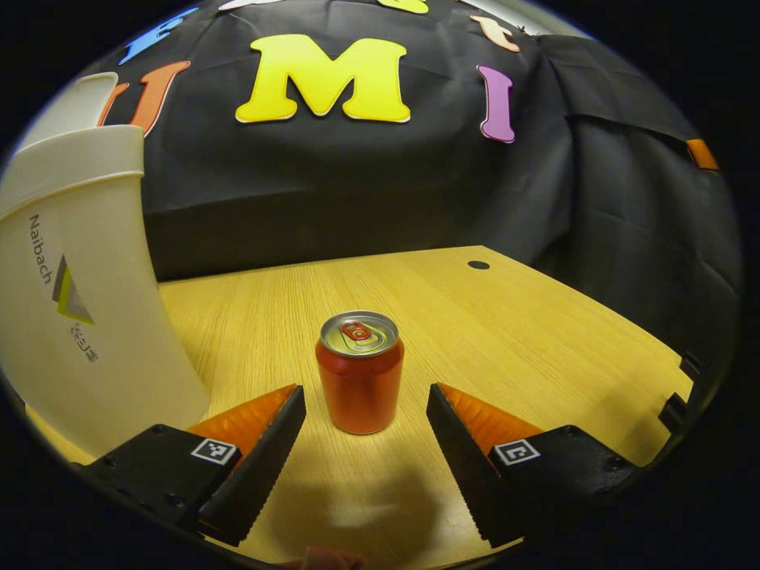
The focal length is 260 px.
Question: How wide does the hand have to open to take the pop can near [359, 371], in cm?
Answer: 5.3 cm.

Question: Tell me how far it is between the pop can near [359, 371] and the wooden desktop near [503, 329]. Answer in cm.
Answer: 26.5 cm.

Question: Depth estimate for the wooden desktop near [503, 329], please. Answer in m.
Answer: 0.329 m.

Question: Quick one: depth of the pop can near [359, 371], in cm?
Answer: 14.9 cm.

